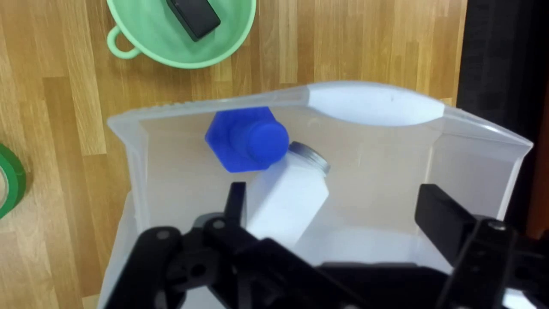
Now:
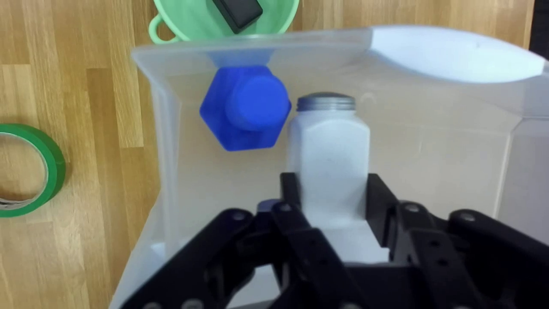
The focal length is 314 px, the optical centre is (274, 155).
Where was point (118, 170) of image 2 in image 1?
[81, 177]
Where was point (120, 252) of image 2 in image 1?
[88, 256]
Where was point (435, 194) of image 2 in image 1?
[373, 198]
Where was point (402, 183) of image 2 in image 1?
[346, 191]
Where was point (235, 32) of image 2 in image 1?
[194, 41]
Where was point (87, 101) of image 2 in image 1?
[45, 110]
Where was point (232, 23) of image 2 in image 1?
[191, 33]
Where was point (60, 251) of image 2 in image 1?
[25, 259]
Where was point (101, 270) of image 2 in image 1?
[68, 274]
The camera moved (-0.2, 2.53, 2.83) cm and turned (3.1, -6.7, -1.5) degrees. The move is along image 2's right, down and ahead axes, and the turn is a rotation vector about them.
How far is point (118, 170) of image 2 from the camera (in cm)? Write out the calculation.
Match in image 1: (81, 177)
Lens distortion: small
Corrected for the turn = (81, 177) rotated by (-3.1, 6.7, 1.5) degrees = (127, 188)
Disparity in y = 188 - 170 = 18 px
Pixels from centre = 188 - 155 = 33 px
Depth = (focal length × move down - pixels from centre × move ahead) / disparity = (314 × 2.53 - 33 × 2.83) / 18 = (794.42 - 93.39) / 18 = 701.03 / 18 = 38.9 cm
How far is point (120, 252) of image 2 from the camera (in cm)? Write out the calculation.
Match in image 1: (88, 256)
Lens distortion: small
Corrected for the turn = (88, 256) rotated by (-3.1, 6.7, 1.5) degrees = (129, 264)
Disparity in y = 264 - 252 = 12 px
Pixels from centre = 264 - 155 = 109 px
Depth = (focal length × move down - pixels from centre × move ahead) / disparity = (314 × 2.53 - 109 × 2.83) / 12 = (794.42 - 308.47) / 12 = 485.95 / 12 = 40.5 cm
